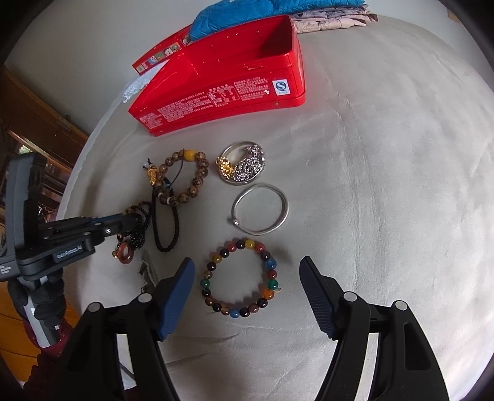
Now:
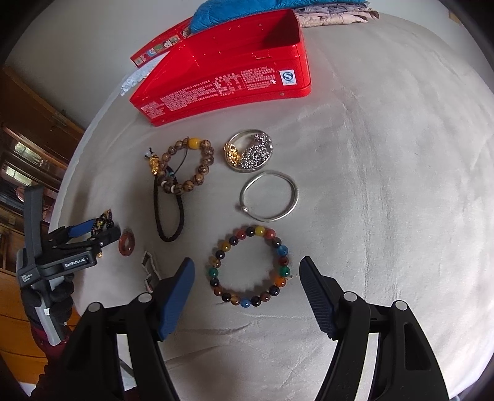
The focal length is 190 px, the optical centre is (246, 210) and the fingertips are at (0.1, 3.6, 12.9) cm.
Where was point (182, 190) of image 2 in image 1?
[177, 202]
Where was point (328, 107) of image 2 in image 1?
[322, 116]
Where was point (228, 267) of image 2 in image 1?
[218, 279]
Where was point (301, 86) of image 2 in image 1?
[295, 95]
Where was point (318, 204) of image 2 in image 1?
[308, 218]
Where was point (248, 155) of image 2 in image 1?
[240, 167]
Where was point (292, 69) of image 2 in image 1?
[285, 79]
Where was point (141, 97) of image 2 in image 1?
[139, 109]
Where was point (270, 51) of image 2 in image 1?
[262, 61]
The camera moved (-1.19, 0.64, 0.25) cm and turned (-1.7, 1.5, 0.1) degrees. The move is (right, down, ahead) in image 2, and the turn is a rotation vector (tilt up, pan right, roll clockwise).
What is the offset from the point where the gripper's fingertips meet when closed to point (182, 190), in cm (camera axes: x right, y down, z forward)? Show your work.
Same point in image 1: (177, 202)
Lens distortion: small
With the camera's turn undone = (177, 202) rotated by (1.7, -1.5, -0.1) degrees = (171, 196)
Parallax in x = 171 - 182 = -11 px
Pixels from centre = 171 - 246 = -75 px
Depth = (focal length * move right - pixels from centre * move ahead) / parallax = (190 * (-1.19) - (-75) * 0.25) / (-11) = (-226.1 - (-18.75)) / (-11) = -207.35 / (-11) = 18.8 cm
Right of the camera ~ -6.6 cm
Down from the camera ~ -2.1 cm
From the fingertips = (right, down, depth) - fingertips = (-6.6, -2.1, 18.8) - (0.1, 3.6, 12.9) = (-6.7, -5.7, 5.9) cm
Between the fingers? no
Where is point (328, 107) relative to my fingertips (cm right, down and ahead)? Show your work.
Same point in image 1: (322, 116)
Lens distortion: too large to triangulate
Estimated depth ~ 16.4 cm
Right of the camera ~ 8.6 cm
Down from the camera ~ -10.8 cm
From the fingertips = (right, down, depth) - fingertips = (8.6, -10.8, 16.4) - (0.1, 3.6, 12.9) = (8.5, -14.4, 3.5) cm
Between the fingers? no
